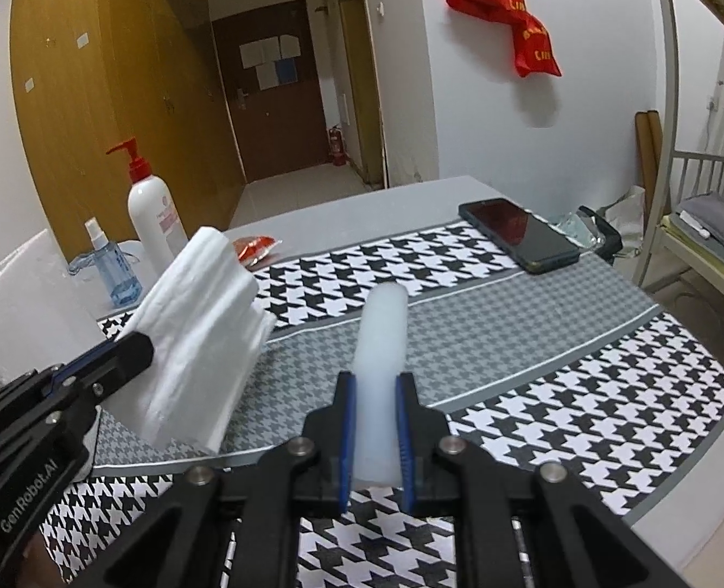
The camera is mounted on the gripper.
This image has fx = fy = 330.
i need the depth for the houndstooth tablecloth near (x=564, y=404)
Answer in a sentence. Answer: It's roughly 18.3cm from the lens.
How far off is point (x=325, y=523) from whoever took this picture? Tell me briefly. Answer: 15.1cm from the camera.
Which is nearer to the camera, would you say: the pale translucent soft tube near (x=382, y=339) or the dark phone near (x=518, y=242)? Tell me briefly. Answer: The pale translucent soft tube, I think.
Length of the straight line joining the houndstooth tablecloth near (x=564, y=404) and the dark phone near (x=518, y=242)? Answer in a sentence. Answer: I get 19.7cm.
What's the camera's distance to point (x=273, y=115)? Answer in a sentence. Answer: Point (x=273, y=115) sits about 322.2cm away.
